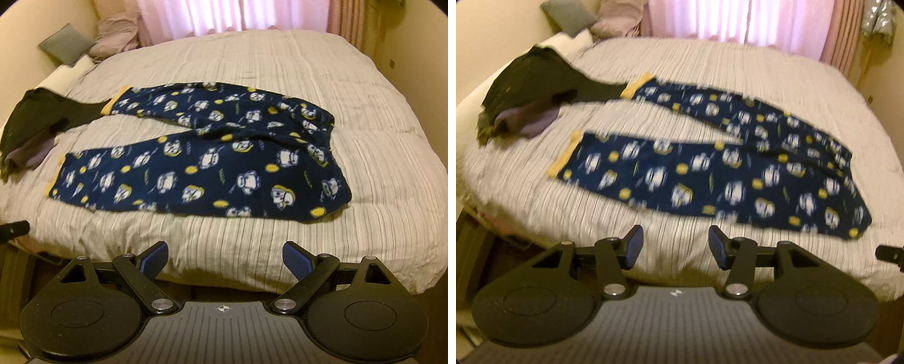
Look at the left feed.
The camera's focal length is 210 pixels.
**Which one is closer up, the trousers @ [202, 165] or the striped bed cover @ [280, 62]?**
trousers

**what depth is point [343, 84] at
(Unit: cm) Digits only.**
69.1

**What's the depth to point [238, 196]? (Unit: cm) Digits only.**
41.2

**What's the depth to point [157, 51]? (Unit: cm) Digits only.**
113.0

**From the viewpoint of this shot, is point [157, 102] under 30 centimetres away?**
no

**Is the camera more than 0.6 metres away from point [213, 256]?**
no

